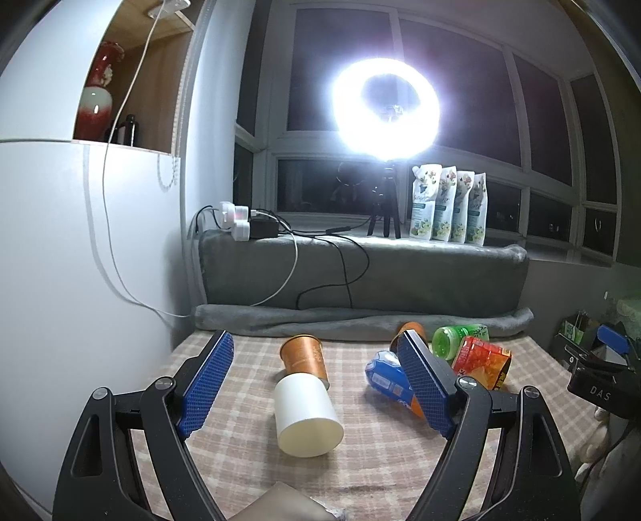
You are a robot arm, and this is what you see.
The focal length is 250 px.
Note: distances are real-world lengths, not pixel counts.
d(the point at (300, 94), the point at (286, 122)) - 0.19 meters.
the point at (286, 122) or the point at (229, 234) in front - The point at (229, 234).
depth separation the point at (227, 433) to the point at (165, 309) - 0.22 meters.
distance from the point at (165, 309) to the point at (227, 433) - 0.33 meters.
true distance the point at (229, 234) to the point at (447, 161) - 1.21 meters.
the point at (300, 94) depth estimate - 1.09 meters.
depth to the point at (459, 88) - 1.01 meters.
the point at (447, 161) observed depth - 1.13 meters.
